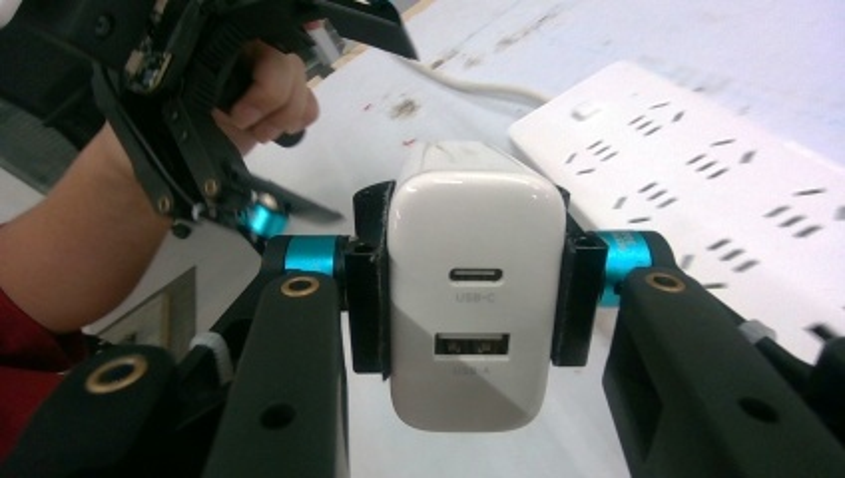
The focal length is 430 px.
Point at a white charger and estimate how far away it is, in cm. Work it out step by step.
Position in the image: (477, 220)
Opposite edges: (391, 286), (557, 286)
Apparent span = 557 − 391 = 166 px
Actual span ≈ 3.4 cm
Distance = focal length × actual span ÷ apparent span = 430 × 3.4 ÷ 166 = 8.8 cm
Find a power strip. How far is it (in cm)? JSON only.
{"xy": [666, 166], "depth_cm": 20.3}
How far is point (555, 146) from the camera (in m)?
0.24
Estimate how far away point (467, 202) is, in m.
0.09
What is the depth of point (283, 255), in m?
0.09
